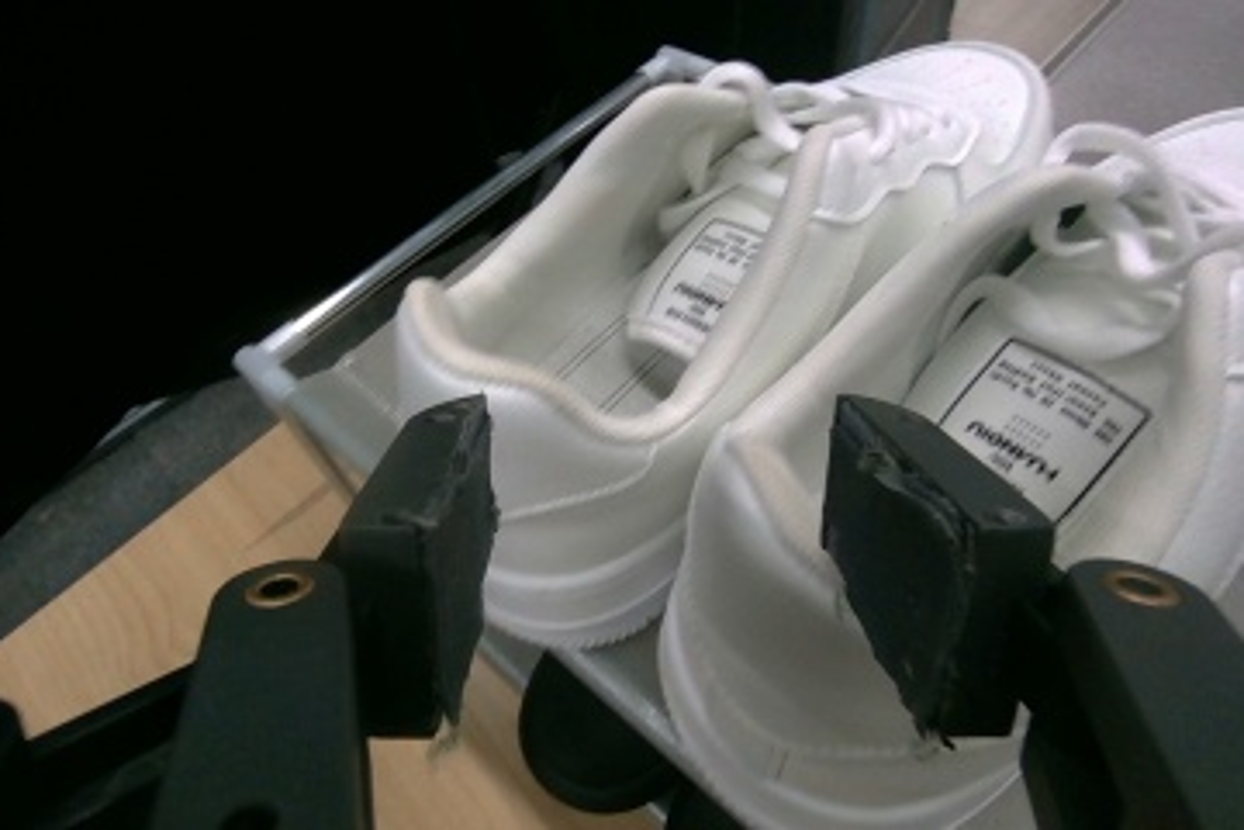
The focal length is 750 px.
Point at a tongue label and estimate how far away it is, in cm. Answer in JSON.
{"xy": [706, 261], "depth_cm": 22.4}
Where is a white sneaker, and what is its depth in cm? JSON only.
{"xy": [1121, 371], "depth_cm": 17.9}
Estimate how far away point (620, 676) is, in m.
0.205
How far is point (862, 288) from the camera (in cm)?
18.5
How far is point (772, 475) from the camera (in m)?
0.123
